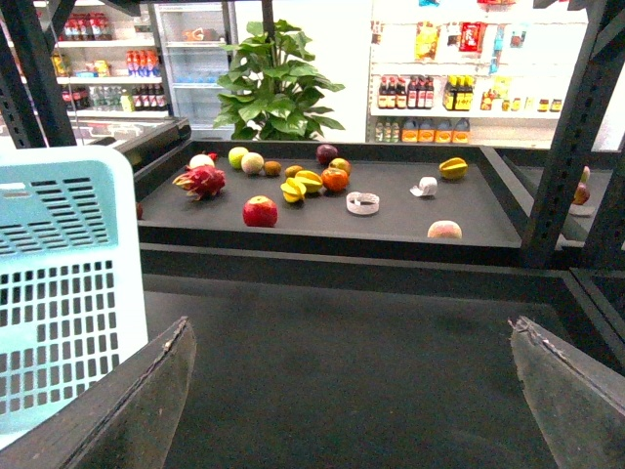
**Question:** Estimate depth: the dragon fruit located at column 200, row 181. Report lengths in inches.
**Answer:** approx. 47.6 in

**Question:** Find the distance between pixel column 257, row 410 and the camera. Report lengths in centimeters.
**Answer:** approx. 58.1 cm

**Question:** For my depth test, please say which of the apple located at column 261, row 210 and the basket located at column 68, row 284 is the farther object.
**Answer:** the apple

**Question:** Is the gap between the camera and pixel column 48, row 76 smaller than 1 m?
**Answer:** yes

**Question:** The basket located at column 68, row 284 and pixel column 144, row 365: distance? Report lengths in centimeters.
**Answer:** approx. 46.3 cm

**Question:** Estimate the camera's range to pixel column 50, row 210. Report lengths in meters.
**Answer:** approx. 0.411 m

